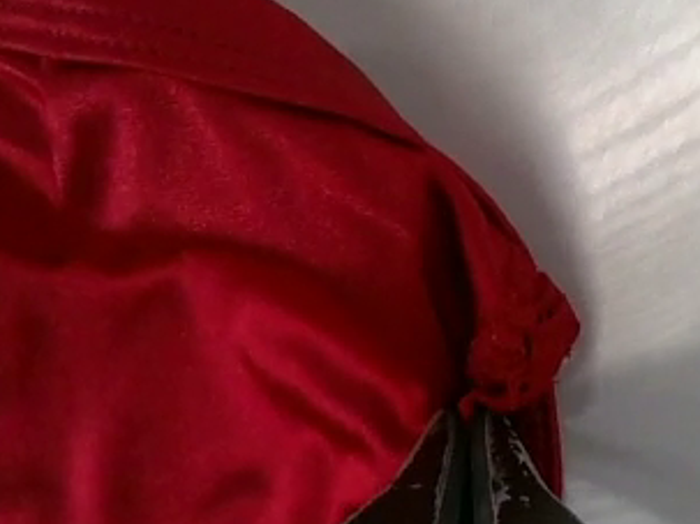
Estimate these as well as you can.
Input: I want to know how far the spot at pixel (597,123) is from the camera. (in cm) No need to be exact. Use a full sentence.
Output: Relative to the camera, the spot at pixel (597,123) sits at a depth of 13 cm.
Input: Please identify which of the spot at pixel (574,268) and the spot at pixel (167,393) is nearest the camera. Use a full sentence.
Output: Checking the spot at pixel (574,268) against the spot at pixel (167,393), the one with less depth is the spot at pixel (574,268).
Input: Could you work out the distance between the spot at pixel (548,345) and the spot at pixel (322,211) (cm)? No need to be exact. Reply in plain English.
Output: Straight-line distance, the spot at pixel (548,345) to the spot at pixel (322,211): 4 cm.
